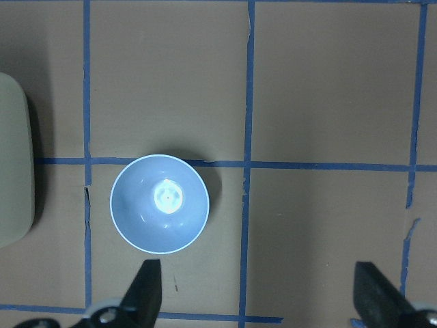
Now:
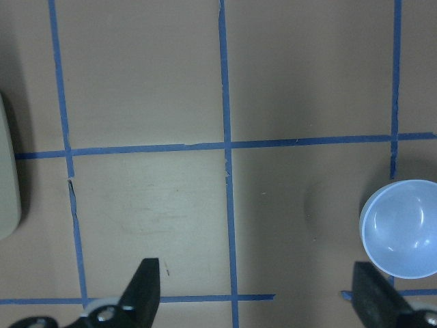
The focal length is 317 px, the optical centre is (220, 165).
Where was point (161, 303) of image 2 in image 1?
[165, 318]
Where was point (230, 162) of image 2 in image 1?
[248, 182]
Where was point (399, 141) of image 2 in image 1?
[416, 172]
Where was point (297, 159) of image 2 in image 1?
[314, 183]
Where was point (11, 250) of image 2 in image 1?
[19, 254]
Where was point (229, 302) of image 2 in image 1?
[236, 323]
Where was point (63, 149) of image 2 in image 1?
[82, 156]
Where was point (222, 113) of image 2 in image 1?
[244, 132]
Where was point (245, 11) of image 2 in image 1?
[273, 36]
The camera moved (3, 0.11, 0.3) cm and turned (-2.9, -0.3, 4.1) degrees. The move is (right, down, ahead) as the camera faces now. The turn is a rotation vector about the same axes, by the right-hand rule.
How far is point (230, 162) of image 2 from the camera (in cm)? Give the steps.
In image 1: (248, 182)
Lens distortion: small
With the camera's turn undone = (248, 182) rotated by (2.9, 0.3, -4.1) degrees = (250, 164)
Parallax in x = 250 - 230 = 20 px
Pixels from centre = 250 - 220 = 30 px
Depth = (focal length * move right - pixels from centre * move ahead) / parallax = (317 * 3 - 30 * 0.3) / 20 = (951 - 9) / 20 = 942 / 20 = 47.1 cm
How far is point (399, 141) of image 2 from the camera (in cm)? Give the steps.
In image 1: (416, 172)
Lens distortion: small
With the camera's turn undone = (416, 172) rotated by (2.9, 0.3, -4.1) degrees = (418, 142)
Parallax in x = 418 - 399 = 19 px
Pixels from centre = 418 - 220 = 198 px
Depth = (focal length * move right - pixels from centre * move ahead) / parallax = (317 * 3 - 198 * 0.3) / 19 = (951 - 59.4) / 19 = 891.6 / 19 = 46.9 cm
